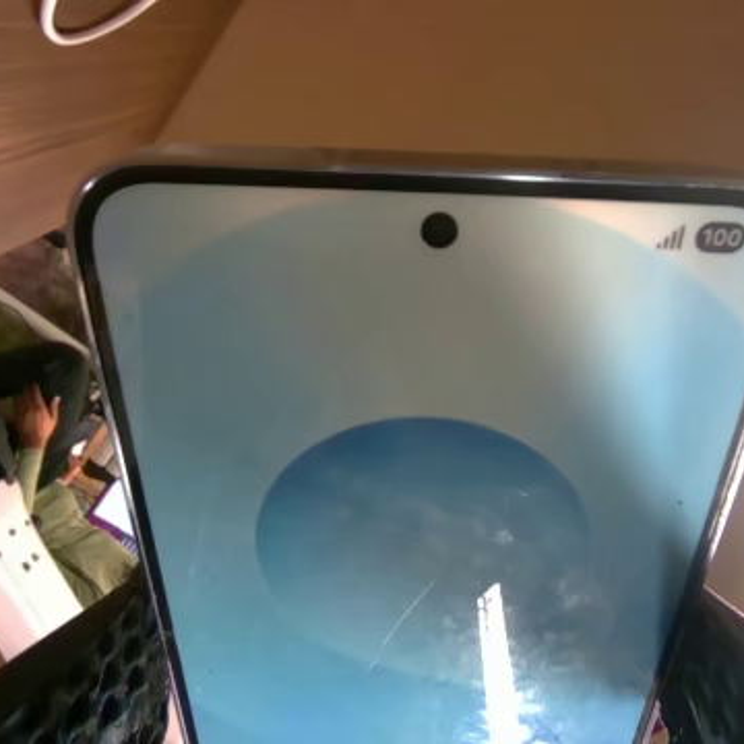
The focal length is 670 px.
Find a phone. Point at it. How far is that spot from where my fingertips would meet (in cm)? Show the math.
Where the fingertips would meet: pixel (413, 611), depth ≈ 9.5 cm
Phone: pixel (441, 362), depth ≈ 7.2 cm
Forward = object depth - fingertip depth = 7.2 - 9.5 = -2.3 cm
Right of the fingertips ≈ 0.3 cm
Down from the fingertips ≈ -3.5 cm
Total distance = sqrt(forward^2 + right^2 + down^2) = sqrt((-2.3)^2 + 0.3^2 + (-3.5)^2) = 4.2 cm
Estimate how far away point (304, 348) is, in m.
0.071
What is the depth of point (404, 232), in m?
0.066
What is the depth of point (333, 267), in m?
0.067
